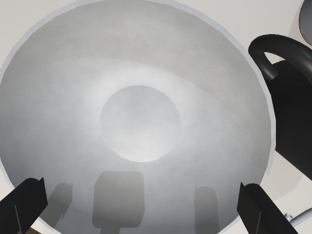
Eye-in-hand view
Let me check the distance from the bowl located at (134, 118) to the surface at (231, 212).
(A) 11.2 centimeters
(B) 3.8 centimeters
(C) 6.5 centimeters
A
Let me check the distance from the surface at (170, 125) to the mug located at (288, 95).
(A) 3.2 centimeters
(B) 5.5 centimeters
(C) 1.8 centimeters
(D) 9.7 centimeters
D
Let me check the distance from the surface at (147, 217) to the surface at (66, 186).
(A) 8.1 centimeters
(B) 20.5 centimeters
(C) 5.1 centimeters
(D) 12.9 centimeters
A
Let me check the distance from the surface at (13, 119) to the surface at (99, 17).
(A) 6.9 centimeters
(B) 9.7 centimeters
B
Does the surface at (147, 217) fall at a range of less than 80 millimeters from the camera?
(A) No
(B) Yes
A
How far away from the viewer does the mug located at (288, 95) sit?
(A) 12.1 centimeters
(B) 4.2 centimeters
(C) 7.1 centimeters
A
